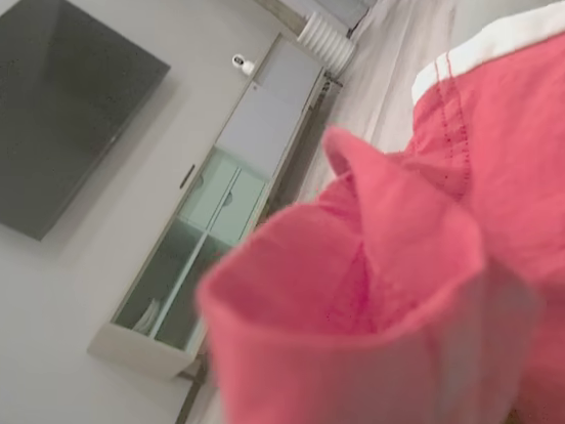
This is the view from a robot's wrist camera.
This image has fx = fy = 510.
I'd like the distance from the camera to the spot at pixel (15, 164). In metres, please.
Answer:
2.492 m.
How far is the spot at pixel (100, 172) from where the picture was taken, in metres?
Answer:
2.687 m.
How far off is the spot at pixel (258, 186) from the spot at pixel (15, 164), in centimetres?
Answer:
100.6 cm.
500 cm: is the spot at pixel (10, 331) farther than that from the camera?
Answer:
Nope.
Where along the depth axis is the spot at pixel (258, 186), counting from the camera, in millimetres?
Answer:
2651 mm.
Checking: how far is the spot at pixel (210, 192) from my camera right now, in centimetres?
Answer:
253.6 cm.
